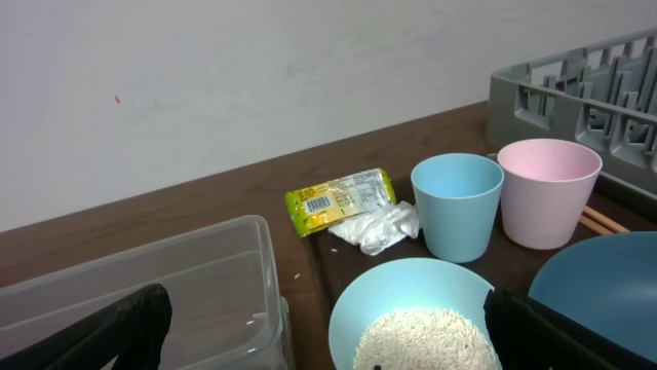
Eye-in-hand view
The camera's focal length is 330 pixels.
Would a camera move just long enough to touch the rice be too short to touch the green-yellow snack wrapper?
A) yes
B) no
A) yes
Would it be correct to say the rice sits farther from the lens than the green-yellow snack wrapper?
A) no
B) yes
A) no
